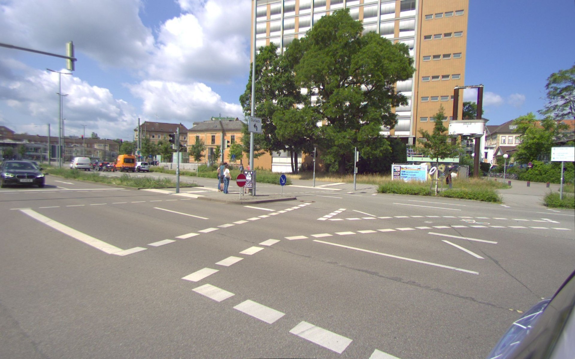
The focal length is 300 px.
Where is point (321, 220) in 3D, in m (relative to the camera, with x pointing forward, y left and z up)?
(8.72, -1.11, -1.26)

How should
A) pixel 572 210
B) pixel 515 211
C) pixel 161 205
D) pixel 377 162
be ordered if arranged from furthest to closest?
pixel 377 162
pixel 572 210
pixel 515 211
pixel 161 205

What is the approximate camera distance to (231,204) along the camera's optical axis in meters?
12.0

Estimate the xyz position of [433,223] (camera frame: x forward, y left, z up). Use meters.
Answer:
(8.95, -4.50, -1.39)

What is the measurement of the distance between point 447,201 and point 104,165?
149 feet

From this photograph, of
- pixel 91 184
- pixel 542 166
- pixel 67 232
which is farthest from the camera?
pixel 542 166

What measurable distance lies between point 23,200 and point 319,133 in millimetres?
26255

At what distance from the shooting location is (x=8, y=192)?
43.2 feet

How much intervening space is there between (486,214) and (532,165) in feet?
157

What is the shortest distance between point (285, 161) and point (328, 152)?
18.8m

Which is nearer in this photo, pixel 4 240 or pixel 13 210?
pixel 4 240

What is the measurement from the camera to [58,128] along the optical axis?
37.3 m

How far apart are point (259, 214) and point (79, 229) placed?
15.8ft

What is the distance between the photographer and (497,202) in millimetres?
17963

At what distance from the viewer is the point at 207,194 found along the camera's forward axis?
1506 cm

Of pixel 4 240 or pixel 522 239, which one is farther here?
pixel 522 239

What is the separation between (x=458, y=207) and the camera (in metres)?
14.1

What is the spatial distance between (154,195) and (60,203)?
440 cm

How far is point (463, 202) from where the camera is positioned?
1676cm

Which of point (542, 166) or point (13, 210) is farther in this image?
point (542, 166)

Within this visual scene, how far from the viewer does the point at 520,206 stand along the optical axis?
636 inches

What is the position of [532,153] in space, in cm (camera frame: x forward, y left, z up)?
(4766, -3988, 355)

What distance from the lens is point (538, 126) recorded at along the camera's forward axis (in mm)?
44941
